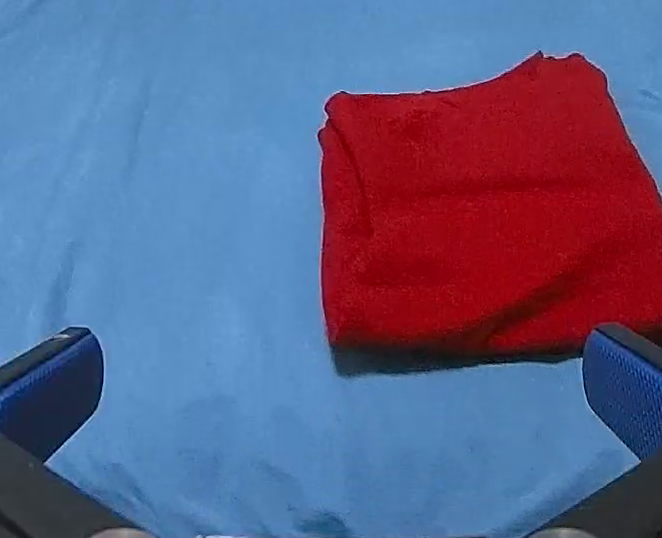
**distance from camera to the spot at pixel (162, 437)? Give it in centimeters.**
40.1cm.

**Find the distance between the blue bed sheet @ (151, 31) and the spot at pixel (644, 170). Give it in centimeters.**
49.9cm.

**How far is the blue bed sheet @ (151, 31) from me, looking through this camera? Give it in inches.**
28.9in.

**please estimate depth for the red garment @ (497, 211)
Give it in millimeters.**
498mm.

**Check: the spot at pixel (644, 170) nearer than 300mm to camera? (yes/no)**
No.

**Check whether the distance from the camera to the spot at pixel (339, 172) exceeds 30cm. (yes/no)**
Yes.

